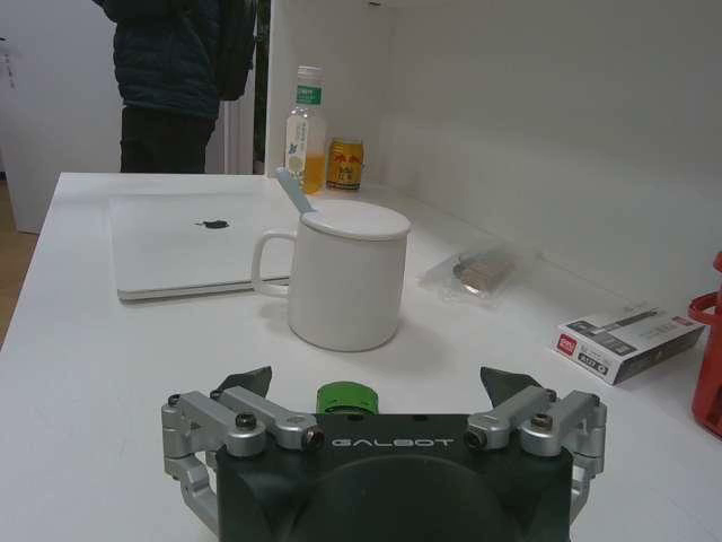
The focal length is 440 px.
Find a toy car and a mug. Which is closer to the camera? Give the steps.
Toy car: pixel (346, 398), depth ≈ 25.4 cm
Mug: pixel (344, 274), depth ≈ 31.2 cm
Depths: 25.4 < 31.2
Answer: toy car
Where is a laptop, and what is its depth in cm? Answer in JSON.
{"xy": [197, 239], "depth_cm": 47.7}
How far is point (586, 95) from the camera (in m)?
0.517
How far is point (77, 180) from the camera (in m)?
0.679
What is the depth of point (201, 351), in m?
0.311
